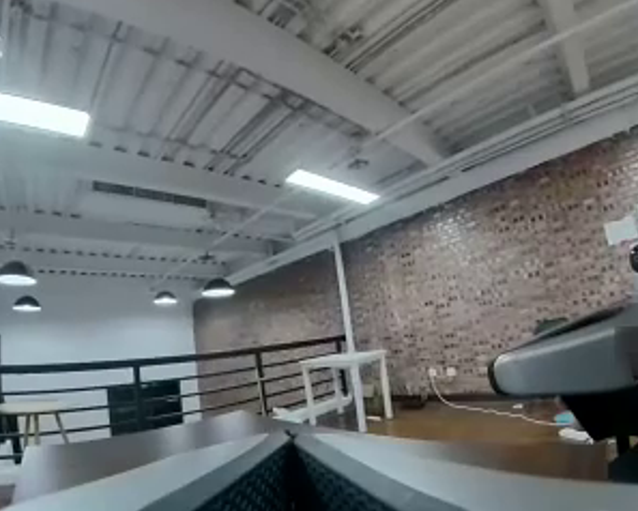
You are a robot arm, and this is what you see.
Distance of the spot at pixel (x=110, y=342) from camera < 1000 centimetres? Yes.
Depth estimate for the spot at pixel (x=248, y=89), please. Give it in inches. 96.0 inches.
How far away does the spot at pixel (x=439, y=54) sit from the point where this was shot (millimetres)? 2378 millimetres.
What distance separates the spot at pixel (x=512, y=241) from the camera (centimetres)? 335.6 centimetres.
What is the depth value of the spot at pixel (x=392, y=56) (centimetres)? 237.0 centimetres.
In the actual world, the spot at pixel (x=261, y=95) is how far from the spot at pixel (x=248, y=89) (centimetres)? 14.0 centimetres.
